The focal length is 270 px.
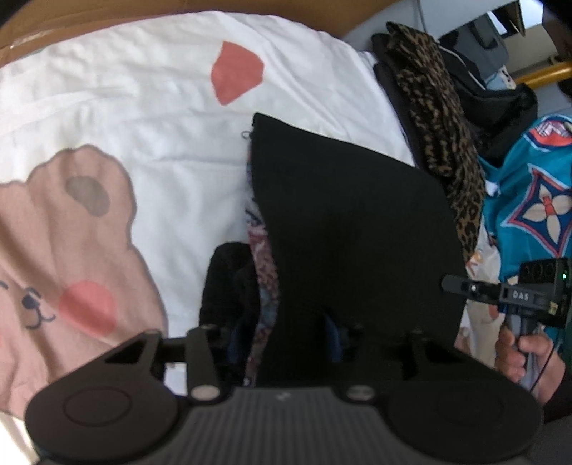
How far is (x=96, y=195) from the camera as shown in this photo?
13.4cm

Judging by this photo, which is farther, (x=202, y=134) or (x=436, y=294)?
(x=436, y=294)

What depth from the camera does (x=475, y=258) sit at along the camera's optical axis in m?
0.359

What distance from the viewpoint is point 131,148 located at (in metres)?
0.147

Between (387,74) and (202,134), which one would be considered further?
(387,74)

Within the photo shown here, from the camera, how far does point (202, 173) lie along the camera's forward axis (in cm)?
17.2

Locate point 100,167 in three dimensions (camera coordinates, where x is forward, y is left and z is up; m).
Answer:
(0.136, 0.122, 0.055)

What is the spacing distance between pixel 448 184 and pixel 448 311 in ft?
0.523

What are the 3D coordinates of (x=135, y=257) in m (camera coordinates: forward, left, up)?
(0.145, 0.093, -0.004)

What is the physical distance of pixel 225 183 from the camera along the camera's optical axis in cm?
18.0

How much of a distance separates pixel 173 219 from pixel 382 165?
191 millimetres

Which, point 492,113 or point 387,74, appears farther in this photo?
point 492,113

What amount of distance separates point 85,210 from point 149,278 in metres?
0.061

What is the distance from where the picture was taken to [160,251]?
153 mm

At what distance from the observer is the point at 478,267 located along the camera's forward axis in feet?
1.183

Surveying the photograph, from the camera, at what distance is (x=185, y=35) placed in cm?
17.1

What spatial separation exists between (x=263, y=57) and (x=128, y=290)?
23.5cm

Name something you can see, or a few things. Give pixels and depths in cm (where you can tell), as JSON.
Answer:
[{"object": "bed sheet", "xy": [143, 118], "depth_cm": 15.2}, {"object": "black garment", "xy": [350, 229]}]
